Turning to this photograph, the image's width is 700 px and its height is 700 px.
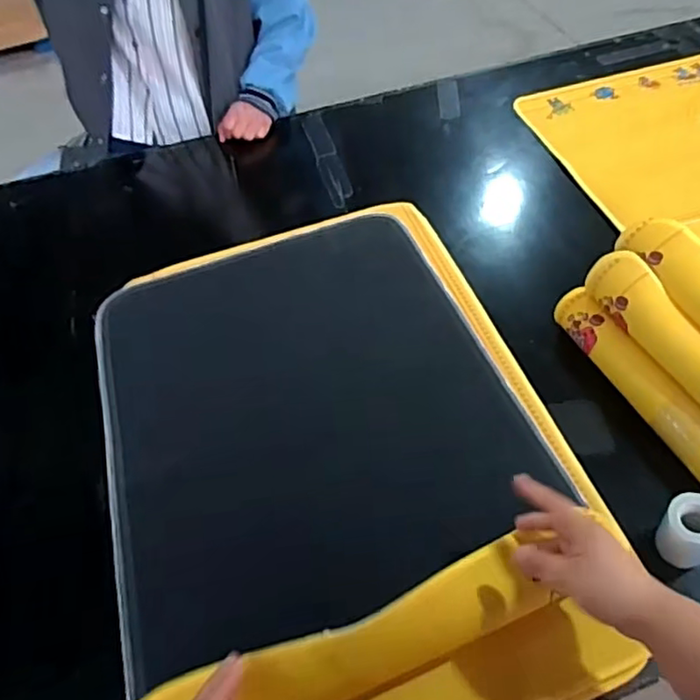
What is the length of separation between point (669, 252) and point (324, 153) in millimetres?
753

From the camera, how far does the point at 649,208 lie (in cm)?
96.7

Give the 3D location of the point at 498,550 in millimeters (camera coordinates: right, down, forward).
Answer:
(149, 197, 560)

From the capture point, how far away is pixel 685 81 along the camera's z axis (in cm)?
122.2

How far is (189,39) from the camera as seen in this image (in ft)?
4.082

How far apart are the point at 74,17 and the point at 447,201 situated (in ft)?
2.434

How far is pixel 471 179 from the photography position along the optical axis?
116.5 cm

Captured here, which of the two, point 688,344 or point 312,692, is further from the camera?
point 688,344

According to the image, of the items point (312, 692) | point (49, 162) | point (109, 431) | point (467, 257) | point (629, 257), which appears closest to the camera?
point (312, 692)

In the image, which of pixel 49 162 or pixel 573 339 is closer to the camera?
pixel 573 339

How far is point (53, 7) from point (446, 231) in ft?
2.628

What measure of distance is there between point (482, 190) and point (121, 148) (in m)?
0.758

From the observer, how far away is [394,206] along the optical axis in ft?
3.411

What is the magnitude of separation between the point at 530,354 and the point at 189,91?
920mm

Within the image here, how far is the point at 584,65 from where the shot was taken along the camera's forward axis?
1.364 m

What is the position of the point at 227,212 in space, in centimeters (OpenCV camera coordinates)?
(-27.2, -32.4, 152.4)

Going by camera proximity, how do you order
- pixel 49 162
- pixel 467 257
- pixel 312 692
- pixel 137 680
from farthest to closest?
pixel 49 162 > pixel 467 257 > pixel 137 680 > pixel 312 692

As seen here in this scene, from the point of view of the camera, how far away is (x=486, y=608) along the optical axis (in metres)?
0.534

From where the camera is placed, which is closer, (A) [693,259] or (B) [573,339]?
(A) [693,259]

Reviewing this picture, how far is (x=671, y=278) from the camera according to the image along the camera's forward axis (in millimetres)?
676

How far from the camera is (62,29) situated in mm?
1221

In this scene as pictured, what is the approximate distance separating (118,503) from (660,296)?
0.693 m

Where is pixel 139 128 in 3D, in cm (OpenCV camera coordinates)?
(-41.0, -44.7, 133.8)
